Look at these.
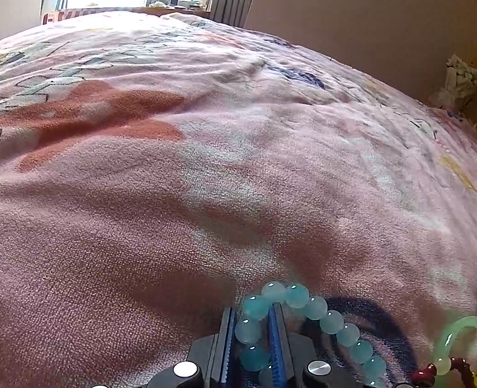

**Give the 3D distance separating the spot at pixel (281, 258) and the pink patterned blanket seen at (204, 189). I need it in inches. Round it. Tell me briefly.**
Close to 2 inches.

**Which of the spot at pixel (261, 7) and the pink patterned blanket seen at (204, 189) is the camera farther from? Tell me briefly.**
The spot at pixel (261, 7) is deeper.

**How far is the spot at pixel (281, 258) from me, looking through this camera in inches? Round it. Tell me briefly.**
5 inches.

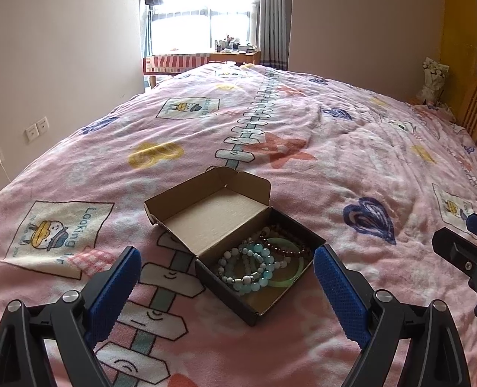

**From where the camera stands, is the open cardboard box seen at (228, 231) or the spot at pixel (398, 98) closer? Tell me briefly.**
The open cardboard box seen at (228, 231) is closer.

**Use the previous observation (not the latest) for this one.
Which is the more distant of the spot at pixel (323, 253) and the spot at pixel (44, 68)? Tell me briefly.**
The spot at pixel (44, 68) is deeper.

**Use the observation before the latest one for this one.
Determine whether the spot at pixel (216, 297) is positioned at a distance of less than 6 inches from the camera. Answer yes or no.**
Yes

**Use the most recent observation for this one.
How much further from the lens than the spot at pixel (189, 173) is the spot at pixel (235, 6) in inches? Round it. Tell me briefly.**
It's 62 inches farther away.

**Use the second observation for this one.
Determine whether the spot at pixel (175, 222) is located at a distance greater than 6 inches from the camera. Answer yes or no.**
Yes

